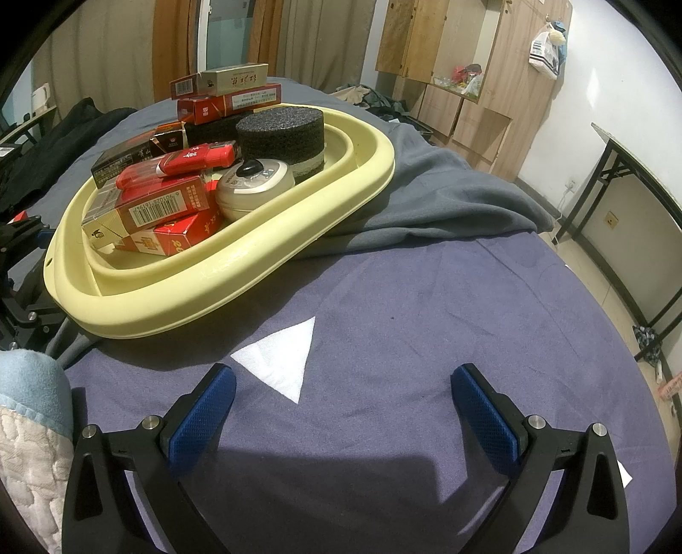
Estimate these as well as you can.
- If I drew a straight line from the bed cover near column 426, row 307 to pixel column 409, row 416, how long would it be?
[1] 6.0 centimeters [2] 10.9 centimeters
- [1] 6.0 centimeters
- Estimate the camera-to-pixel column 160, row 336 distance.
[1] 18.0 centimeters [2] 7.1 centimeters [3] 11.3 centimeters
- [3] 11.3 centimeters
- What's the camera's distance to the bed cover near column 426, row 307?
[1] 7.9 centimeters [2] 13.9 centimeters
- [2] 13.9 centimeters
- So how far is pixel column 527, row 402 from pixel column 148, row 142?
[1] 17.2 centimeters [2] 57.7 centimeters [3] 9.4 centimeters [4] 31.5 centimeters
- [4] 31.5 centimeters
